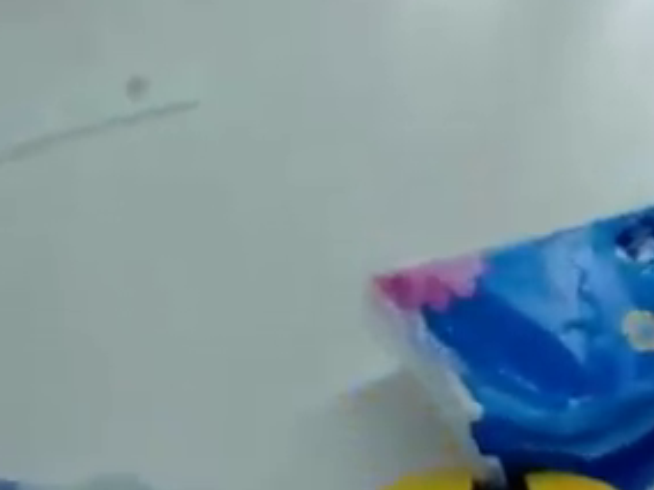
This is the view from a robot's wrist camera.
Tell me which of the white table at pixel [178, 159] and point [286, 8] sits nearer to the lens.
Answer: white table at pixel [178, 159]
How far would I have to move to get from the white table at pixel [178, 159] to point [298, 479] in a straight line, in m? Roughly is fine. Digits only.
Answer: 0.17
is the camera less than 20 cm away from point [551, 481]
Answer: Yes.
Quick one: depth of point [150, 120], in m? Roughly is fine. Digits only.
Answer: 0.27
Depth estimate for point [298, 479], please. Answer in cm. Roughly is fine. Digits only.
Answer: 14
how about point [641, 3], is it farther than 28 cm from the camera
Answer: Yes.
